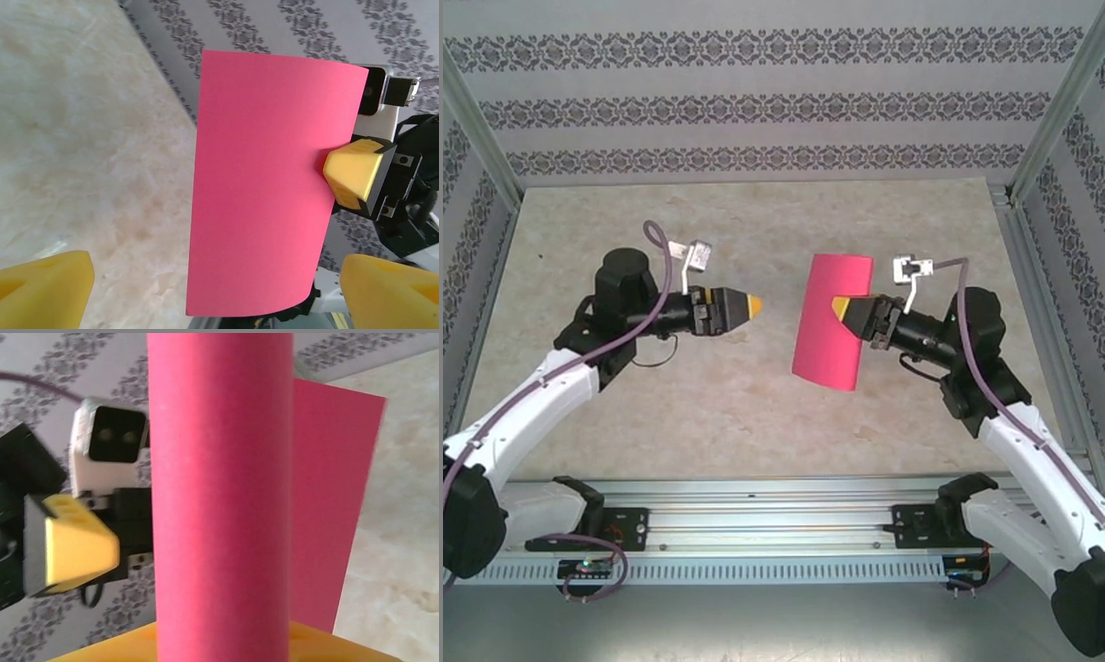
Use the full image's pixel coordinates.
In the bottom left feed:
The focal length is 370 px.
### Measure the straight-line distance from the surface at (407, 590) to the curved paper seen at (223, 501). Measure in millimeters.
410mm

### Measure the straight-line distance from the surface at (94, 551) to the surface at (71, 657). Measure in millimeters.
110mm

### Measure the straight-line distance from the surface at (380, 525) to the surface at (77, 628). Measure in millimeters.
639mm

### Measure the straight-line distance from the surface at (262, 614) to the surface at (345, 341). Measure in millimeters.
790mm

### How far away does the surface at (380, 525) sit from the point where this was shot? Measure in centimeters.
47.7cm

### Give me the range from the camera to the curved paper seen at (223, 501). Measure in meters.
0.049m

